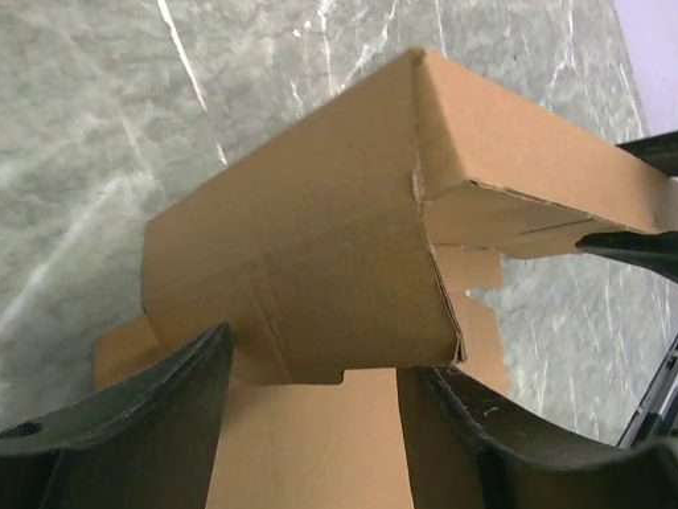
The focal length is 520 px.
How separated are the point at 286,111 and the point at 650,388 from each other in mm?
471

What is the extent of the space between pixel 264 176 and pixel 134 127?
9.1cm

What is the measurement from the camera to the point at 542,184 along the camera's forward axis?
11.7cm

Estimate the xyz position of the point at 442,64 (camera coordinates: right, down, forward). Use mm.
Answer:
(20, -37, 103)

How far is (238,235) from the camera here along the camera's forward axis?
141 mm

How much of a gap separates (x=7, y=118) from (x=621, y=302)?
501 mm

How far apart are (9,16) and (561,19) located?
47.7 centimetres

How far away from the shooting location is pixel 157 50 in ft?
0.686

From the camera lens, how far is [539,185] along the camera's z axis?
0.115 meters

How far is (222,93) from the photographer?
227 mm

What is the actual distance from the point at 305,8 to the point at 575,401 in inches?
13.27

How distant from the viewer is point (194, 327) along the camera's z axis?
16.5 centimetres

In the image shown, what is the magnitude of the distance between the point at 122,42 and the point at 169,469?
0.550ft

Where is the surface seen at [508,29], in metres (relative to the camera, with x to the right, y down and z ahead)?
(0.135, -0.179, 0.420)

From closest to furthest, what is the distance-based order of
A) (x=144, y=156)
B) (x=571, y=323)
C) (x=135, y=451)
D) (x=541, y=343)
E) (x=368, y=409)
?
1. (x=135, y=451)
2. (x=144, y=156)
3. (x=368, y=409)
4. (x=541, y=343)
5. (x=571, y=323)

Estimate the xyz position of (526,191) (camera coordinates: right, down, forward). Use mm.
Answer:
(39, -13, 109)

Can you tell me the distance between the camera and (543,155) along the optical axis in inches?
4.82

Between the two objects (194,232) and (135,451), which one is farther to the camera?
(194,232)

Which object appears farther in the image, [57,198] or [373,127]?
[57,198]

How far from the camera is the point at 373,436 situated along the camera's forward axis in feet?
0.811

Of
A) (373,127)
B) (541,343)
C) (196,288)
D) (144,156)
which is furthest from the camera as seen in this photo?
(541,343)

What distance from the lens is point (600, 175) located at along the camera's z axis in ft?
0.482
